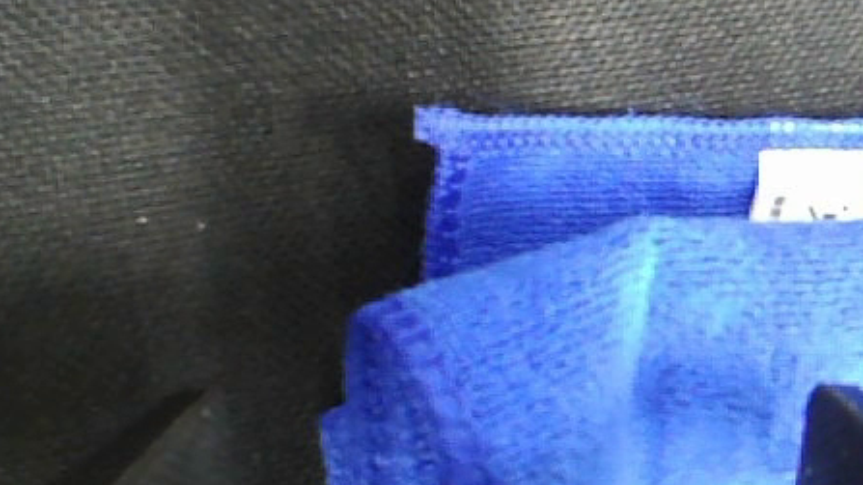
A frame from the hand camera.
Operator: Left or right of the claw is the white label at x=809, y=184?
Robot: It's right for the white label at x=809, y=184.
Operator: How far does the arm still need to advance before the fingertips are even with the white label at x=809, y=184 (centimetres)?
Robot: Close to 4.6cm.
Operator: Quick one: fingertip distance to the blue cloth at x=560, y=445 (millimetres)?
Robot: Roughly 6mm.
